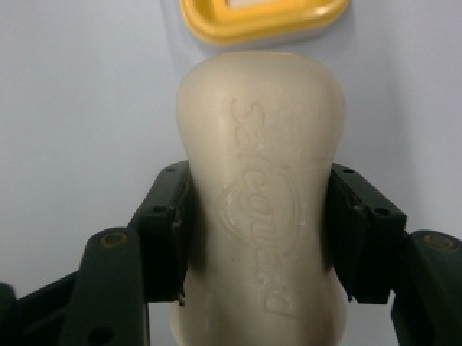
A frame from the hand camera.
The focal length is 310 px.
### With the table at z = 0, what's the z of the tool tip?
3.8 in

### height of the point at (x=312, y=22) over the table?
1.4 in

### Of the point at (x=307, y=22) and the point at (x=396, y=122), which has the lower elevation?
The point at (x=396, y=122)

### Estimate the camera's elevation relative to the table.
8.2 in

